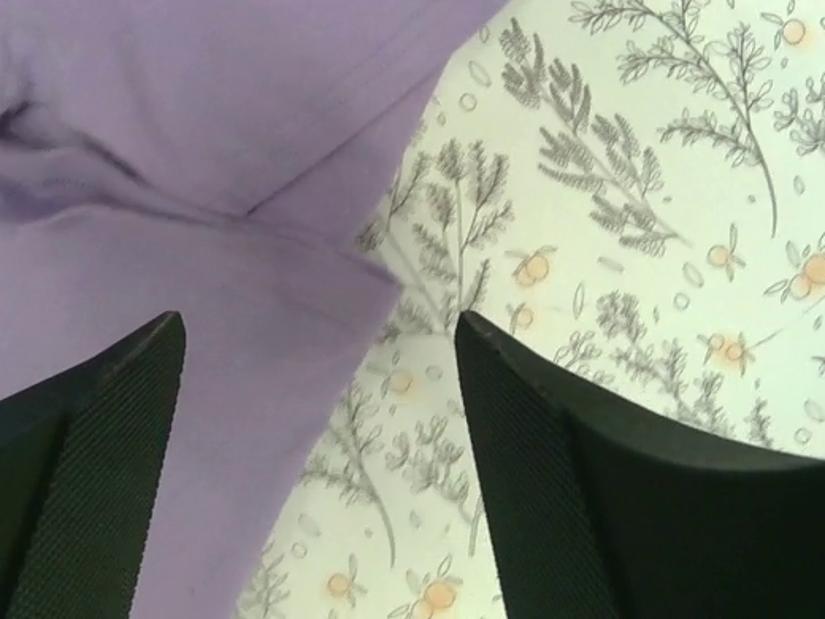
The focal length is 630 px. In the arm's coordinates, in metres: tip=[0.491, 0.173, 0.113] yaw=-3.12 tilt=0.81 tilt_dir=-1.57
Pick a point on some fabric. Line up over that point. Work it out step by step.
Fabric: pixel (213, 38)
Spot straight below the gripper: (315, 281)
Offset right in the picture ≈ -0.038 m
Offset up in the picture ≈ 0.090 m
Picture right, in the arm's axes = (cos(yaw), sin(yaw)) = (cos(-3.12), sin(-3.12)) = (-1.000, -0.022)
Picture up, in the arm's axes = (-sin(yaw), cos(yaw)) = (0.022, -1.000)
Move = offset right * picture right + offset up * picture up = -0.038 * (-1.000, -0.022) + 0.090 * (0.022, -1.000) = (0.040, -0.089) m
Goal = tip + move = (0.491, 0.173) + (0.040, -0.089) = (0.531, 0.084) m
Length of the move = sqrt(0.040^2 + (-0.089)^2) = 0.098 m
Lined up to begin with (within 0.02 m)? 0.098 >= 0.02, so no
